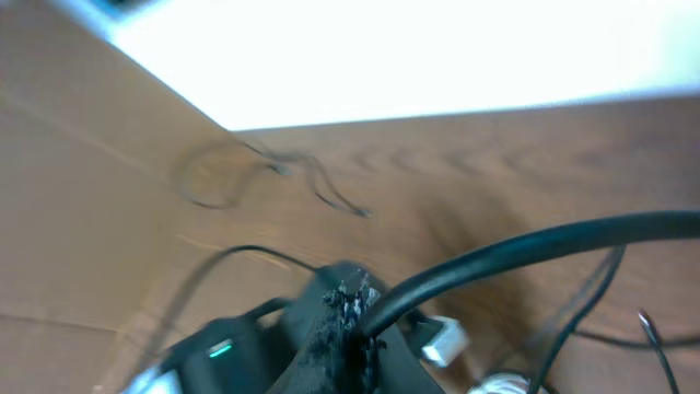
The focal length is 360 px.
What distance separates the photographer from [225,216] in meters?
0.880

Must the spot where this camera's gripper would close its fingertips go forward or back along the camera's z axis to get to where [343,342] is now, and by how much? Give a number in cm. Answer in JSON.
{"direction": "back", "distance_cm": 2.3}

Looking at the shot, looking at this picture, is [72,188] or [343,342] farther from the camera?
[72,188]

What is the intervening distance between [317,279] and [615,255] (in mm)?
379

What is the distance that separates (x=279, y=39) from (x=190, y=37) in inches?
8.39

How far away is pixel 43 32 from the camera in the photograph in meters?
0.711

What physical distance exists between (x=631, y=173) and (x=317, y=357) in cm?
54.8

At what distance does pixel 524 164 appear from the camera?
539 millimetres

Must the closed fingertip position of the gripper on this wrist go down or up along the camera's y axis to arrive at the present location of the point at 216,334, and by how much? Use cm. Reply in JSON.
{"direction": "down", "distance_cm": 7.2}

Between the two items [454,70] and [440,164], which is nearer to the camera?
[454,70]

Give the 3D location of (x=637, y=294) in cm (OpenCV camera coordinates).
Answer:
(33.2, 11.4, 40.1)

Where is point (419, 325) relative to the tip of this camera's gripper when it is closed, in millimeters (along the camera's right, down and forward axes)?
(71, 93, 250)

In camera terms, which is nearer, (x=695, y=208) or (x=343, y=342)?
(x=343, y=342)

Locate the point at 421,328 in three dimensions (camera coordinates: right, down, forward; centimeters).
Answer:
(7.2, 12.9, 34.2)

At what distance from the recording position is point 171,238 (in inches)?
37.63

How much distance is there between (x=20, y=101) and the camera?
69.1 centimetres

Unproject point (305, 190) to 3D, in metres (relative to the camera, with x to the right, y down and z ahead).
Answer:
(-0.089, -0.008, 0.770)

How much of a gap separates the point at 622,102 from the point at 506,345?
0.382m

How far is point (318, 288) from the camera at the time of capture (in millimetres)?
279

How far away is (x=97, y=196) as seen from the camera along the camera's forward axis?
81.1 cm

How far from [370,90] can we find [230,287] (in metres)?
0.500

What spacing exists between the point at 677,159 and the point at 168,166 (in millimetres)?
1016

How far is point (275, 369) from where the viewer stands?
26.0 centimetres

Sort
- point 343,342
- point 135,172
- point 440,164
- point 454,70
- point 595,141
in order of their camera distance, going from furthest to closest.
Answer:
1. point 135,172
2. point 440,164
3. point 454,70
4. point 595,141
5. point 343,342

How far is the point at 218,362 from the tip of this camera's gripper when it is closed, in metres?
0.199

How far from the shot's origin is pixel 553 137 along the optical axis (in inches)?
21.04

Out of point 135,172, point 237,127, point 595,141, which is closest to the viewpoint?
point 595,141
